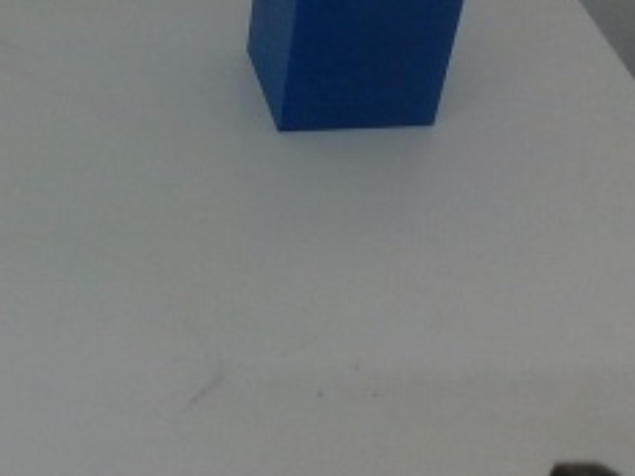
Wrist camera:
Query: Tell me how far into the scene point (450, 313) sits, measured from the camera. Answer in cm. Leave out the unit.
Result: 33.7
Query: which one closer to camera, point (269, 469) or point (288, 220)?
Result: point (269, 469)
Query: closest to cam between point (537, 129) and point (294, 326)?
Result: point (294, 326)
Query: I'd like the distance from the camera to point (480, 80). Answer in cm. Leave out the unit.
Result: 43.0
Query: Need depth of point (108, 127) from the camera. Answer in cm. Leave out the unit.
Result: 38.3
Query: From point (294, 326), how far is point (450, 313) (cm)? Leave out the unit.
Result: 4.2
